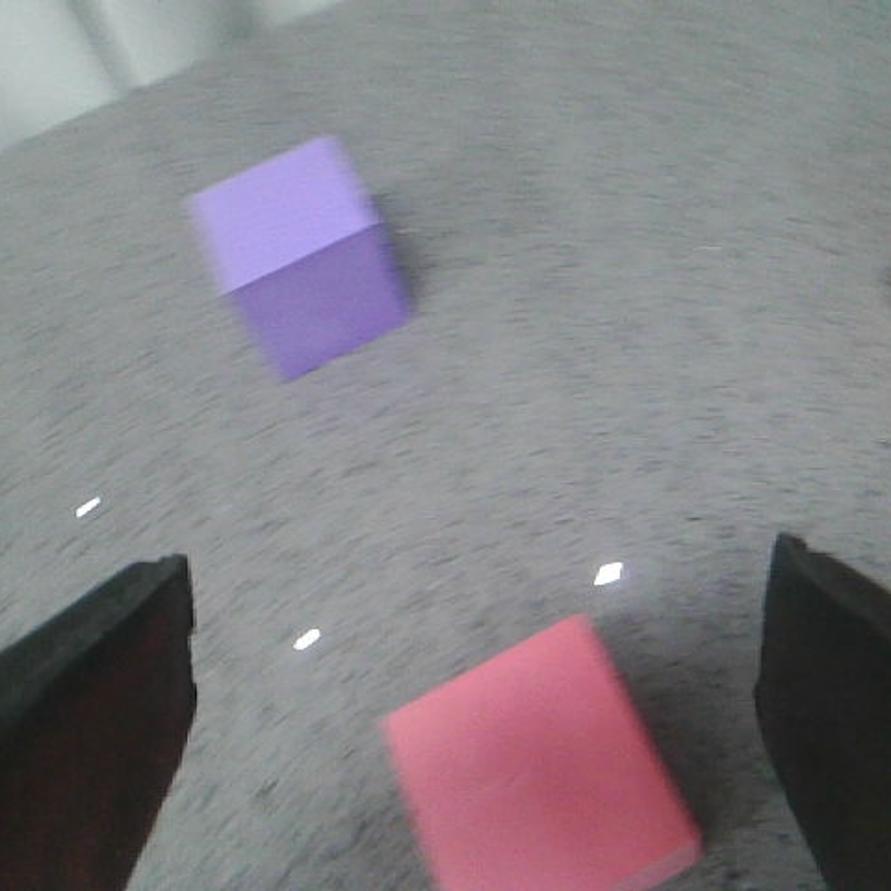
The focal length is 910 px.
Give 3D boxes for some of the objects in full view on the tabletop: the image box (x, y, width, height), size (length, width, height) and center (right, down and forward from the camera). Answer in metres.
- purple cube: [191, 136, 216, 243]; [0.062, 0.057, 0.060]; [-0.054, -0.072, 0.366] m

